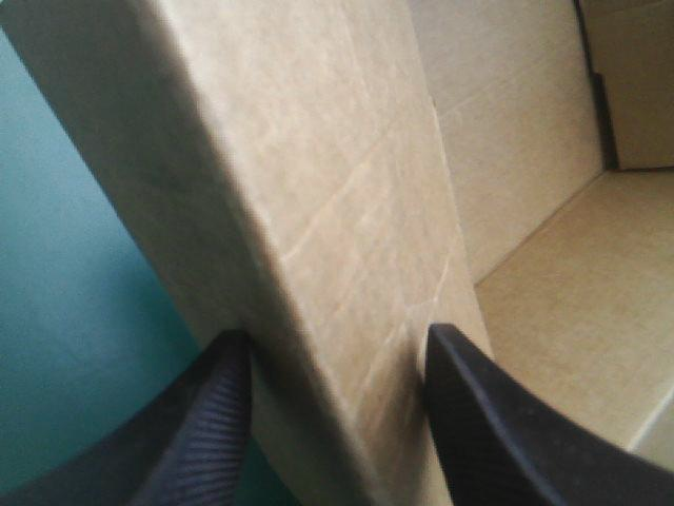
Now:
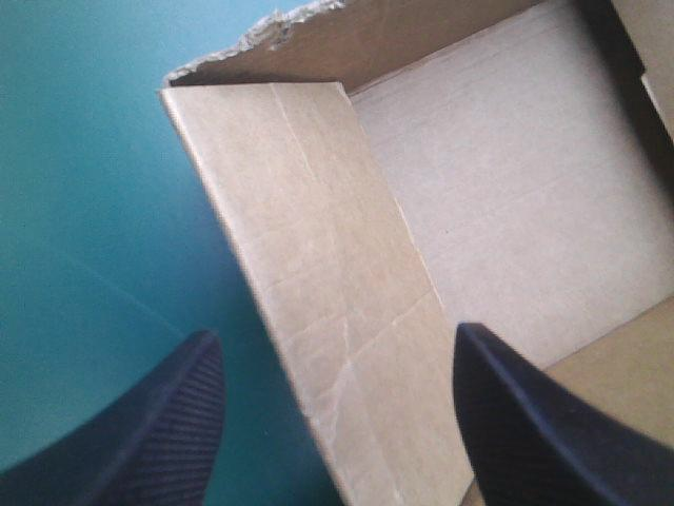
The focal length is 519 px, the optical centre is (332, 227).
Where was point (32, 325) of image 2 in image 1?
out of view
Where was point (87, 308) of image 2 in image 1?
out of view
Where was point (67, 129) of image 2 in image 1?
out of view
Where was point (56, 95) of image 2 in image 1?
out of view
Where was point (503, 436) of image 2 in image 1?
on the gripper
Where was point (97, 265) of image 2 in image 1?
out of view
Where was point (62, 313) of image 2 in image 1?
out of view
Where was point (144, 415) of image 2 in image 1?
on the gripper
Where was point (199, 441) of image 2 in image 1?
on the gripper
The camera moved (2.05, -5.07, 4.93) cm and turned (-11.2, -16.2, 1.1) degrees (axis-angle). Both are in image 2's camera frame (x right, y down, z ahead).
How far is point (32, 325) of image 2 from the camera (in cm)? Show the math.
In image 1: out of view, so can't triangulate
Depth ≈ 26.0 cm
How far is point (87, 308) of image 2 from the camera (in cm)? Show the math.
In image 1: out of view, so can't triangulate
Depth ≈ 26.3 cm
